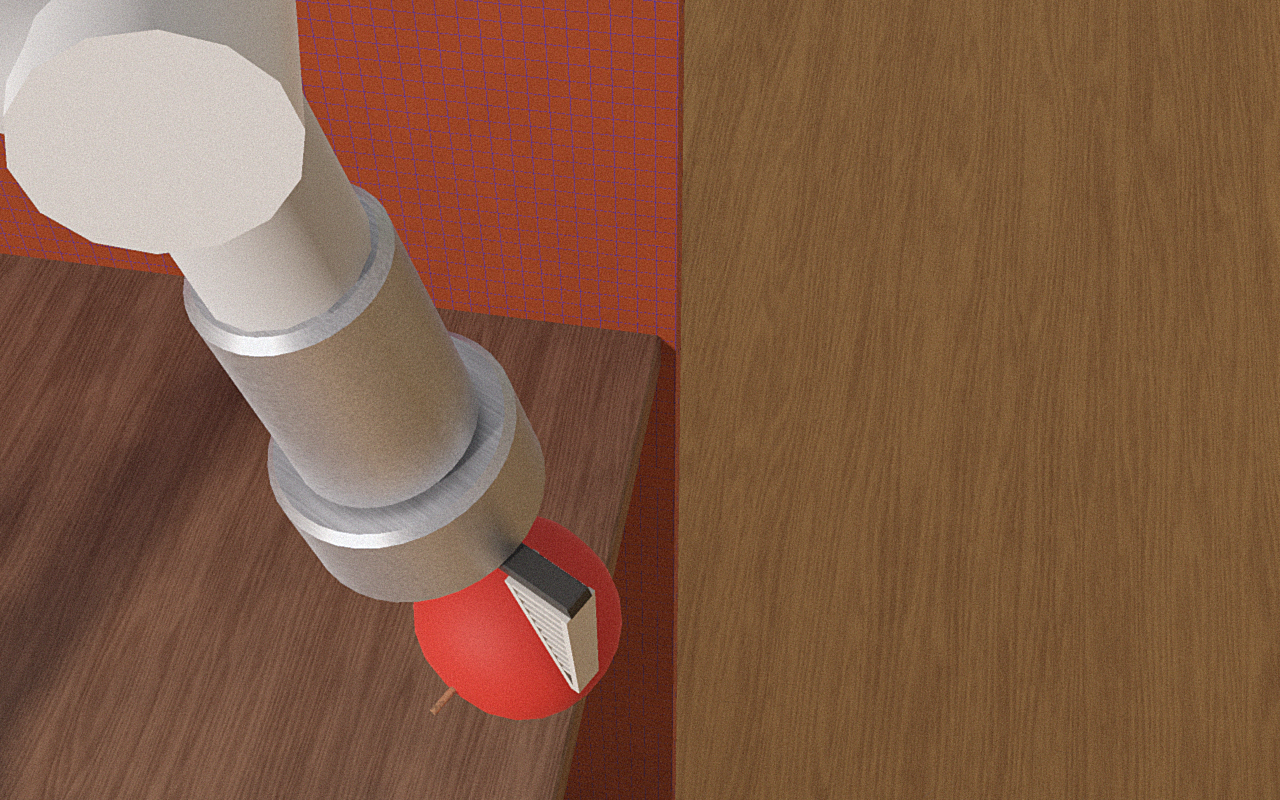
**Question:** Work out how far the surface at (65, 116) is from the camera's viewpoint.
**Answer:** 33.6 cm

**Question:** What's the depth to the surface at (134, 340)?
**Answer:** 115.2 cm

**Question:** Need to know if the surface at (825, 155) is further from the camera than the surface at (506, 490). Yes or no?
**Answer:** Yes

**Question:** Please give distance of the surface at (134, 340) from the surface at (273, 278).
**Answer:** 79.5 cm

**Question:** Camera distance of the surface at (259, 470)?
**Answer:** 108.3 cm

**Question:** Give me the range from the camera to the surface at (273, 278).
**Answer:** 39.6 cm

